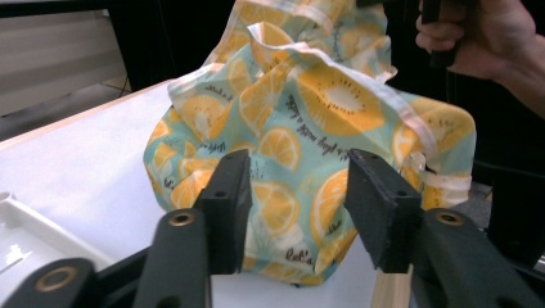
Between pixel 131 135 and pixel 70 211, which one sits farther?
pixel 131 135

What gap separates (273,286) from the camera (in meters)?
0.255

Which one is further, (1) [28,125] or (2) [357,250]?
(1) [28,125]

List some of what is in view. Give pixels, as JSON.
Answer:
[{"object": "bag", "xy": [309, 116]}]

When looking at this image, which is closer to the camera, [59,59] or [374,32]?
[374,32]

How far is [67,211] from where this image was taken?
307 millimetres

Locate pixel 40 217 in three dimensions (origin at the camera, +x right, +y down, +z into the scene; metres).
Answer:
(-0.210, 0.057, 0.250)

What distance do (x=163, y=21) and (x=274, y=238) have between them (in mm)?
1404

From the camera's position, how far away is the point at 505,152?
0.386 metres

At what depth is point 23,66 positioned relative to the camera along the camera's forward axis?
127.4cm

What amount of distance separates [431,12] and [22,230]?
458mm

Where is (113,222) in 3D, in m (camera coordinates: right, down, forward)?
(-0.172, 0.074, 0.299)

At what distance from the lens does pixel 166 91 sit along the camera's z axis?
577 millimetres

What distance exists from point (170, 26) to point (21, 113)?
112.3 cm

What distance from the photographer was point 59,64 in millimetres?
1414

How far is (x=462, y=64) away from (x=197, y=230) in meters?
0.347

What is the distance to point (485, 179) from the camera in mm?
380

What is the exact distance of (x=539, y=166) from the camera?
359mm
